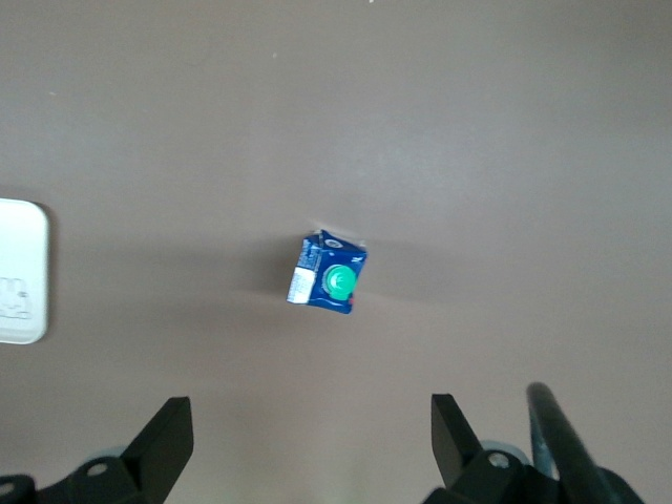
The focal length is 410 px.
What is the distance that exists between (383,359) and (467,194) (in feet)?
0.935

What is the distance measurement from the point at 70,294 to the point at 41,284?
0.142 ft

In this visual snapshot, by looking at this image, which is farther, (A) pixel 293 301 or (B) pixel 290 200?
(B) pixel 290 200

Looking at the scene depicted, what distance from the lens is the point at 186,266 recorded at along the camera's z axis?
61.8cm

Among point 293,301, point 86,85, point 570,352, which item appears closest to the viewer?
point 293,301

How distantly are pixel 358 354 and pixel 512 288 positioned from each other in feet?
0.856

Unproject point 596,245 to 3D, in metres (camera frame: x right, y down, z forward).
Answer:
(0.397, -0.013, 0.620)

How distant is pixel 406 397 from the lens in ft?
2.132

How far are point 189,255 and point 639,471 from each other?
2.668 feet

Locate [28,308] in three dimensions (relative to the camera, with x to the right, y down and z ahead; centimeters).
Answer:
(-47.5, 8.4, 61.6)

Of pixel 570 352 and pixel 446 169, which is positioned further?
pixel 570 352

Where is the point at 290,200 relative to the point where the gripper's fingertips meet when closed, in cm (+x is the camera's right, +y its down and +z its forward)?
(-6.1, -14.0, 44.3)

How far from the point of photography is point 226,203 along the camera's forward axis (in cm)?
60.7

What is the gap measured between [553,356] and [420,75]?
1.580ft

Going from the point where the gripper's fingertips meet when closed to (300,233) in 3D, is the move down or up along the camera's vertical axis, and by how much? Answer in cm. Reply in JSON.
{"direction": "up", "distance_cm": 9.0}

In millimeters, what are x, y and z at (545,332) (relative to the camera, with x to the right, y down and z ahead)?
(326, 124, 637)

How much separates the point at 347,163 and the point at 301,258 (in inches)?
9.10

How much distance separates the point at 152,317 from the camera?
62.8 cm

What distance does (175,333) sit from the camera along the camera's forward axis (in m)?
0.631

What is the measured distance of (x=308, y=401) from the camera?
649 millimetres

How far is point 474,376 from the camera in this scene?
64.6 cm

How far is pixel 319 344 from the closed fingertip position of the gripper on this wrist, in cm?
48.1

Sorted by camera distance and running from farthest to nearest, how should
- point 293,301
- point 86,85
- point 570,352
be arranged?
1. point 570,352
2. point 86,85
3. point 293,301

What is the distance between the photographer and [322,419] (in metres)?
0.654

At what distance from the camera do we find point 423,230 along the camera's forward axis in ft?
2.016

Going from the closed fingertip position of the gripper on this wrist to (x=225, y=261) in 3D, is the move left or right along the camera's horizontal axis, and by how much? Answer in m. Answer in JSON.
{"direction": "left", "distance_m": 0.162}
